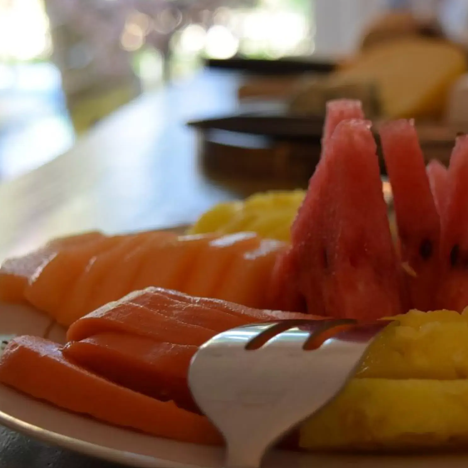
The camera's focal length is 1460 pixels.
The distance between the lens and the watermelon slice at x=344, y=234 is 43.4 centimeters.
